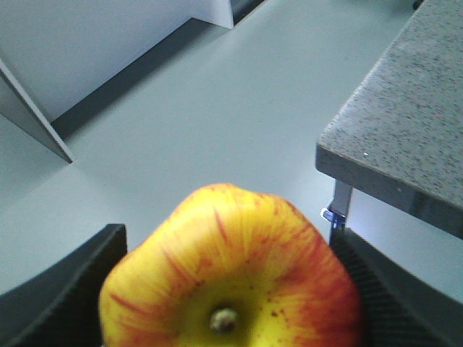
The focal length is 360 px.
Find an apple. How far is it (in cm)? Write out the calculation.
Position in the image: (236, 271)
Opposite edges: (116, 265), (341, 265)
Size in the image = 341 - 116 = 225 px
Actual size: about 5.6 cm
Distance = focal length * actual size / size in the image = 360 * 5.6 / 225 = 9.0 cm
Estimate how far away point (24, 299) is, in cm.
7.3
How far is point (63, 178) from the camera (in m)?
1.496
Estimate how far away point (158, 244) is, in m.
0.086
